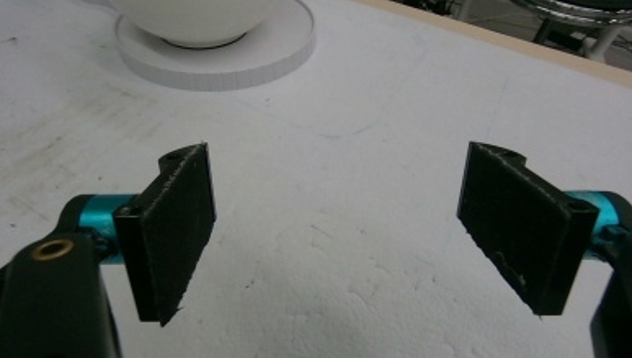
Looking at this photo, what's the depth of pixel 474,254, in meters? approx. 0.182 m
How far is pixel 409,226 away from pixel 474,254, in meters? approx. 0.035 m
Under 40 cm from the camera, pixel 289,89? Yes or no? yes
